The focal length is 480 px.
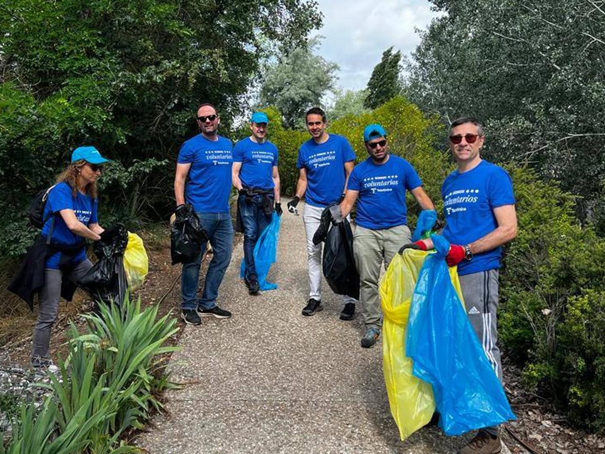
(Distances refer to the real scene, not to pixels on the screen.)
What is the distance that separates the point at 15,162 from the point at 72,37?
1.66 meters

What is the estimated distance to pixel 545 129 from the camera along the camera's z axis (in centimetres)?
940

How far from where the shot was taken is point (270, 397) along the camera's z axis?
3.26m

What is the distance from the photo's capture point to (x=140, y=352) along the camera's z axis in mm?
2907

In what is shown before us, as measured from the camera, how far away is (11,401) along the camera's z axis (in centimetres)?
270

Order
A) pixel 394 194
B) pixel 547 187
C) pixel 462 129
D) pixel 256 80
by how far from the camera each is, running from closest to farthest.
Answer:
pixel 462 129, pixel 394 194, pixel 547 187, pixel 256 80

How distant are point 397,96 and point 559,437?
35.6 ft

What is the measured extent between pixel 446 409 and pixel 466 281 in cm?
70

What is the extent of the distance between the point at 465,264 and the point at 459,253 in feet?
0.49

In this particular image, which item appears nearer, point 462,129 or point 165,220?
point 462,129

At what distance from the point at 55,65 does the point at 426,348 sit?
5755 millimetres

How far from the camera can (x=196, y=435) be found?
9.20 ft

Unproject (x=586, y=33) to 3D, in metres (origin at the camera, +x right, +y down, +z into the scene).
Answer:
(5.48, -3.74, 9.16)

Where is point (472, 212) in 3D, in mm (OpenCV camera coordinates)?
(949, -83, 2652)

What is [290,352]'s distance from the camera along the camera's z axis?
4028 mm

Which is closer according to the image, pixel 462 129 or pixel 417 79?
pixel 462 129

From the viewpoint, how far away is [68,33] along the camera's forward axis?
228 inches

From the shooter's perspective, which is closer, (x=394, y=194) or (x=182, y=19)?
(x=394, y=194)

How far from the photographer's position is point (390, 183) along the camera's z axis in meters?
3.99

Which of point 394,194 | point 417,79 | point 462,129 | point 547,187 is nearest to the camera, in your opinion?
point 462,129

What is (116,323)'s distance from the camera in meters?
3.03

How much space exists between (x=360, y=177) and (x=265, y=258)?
191cm

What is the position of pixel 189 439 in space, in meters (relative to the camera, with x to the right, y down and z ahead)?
(-0.65, 1.24, 2.77)
